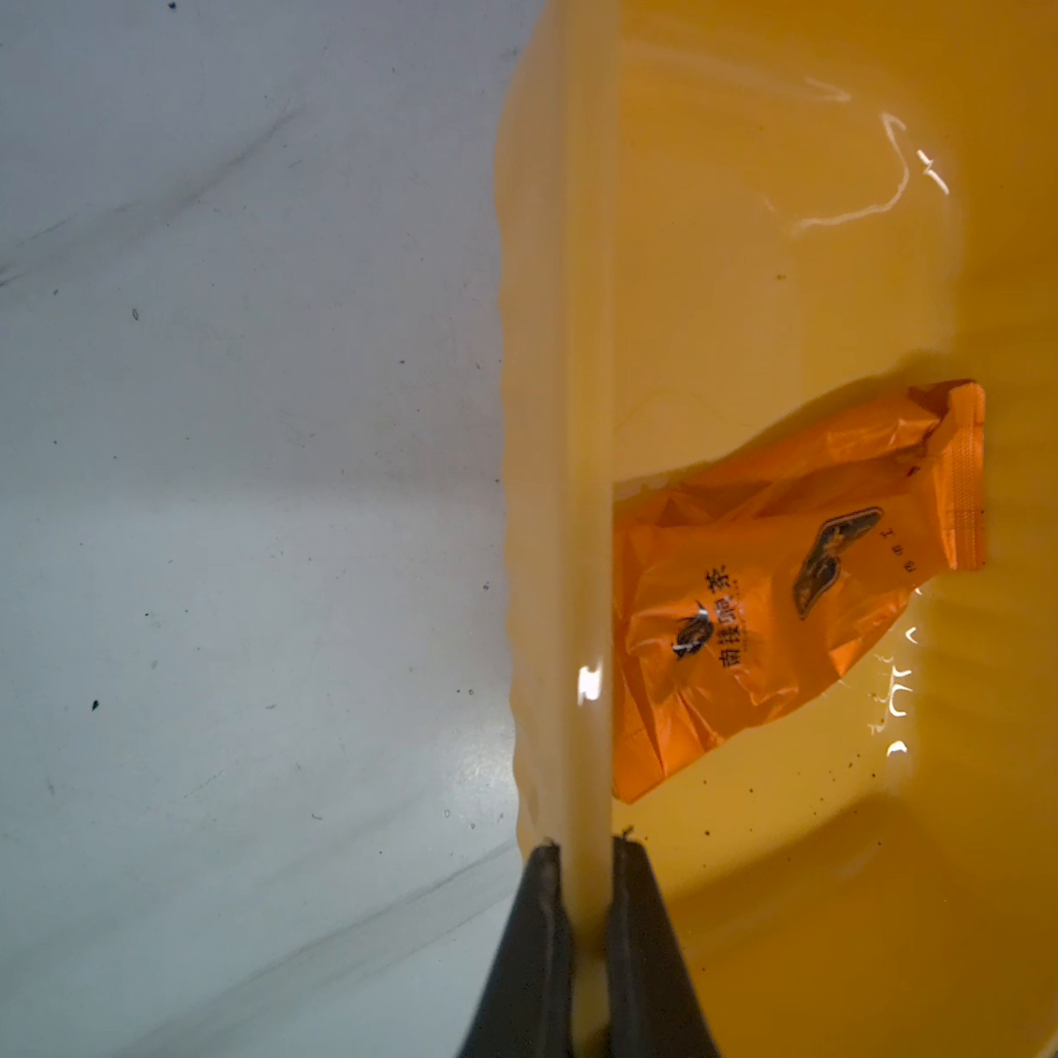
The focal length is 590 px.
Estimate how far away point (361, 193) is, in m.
0.188
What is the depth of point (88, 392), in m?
0.186
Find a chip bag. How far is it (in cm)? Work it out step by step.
Location: (778, 556)
Opposite edges: (723, 460), (845, 672)
Apparent span = sqrt((845 - 723)**2 + (672 - 460)**2) = 245 px
Real span ~ 7.4 cm
Distance from the camera = focal length * real span / apparent span = 590 * 7.4 / 245 = 17.8 cm
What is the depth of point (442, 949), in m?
0.223
